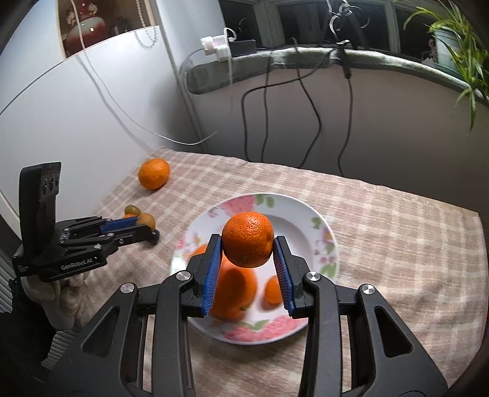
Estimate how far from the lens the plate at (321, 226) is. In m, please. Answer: 0.189 m, roughly.
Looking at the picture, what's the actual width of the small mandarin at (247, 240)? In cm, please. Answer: Close to 3.2 cm.
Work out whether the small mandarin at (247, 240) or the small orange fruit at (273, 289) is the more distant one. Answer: That's the small orange fruit.
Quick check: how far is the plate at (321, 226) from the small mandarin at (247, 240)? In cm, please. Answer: Best guess: 11.5 cm.
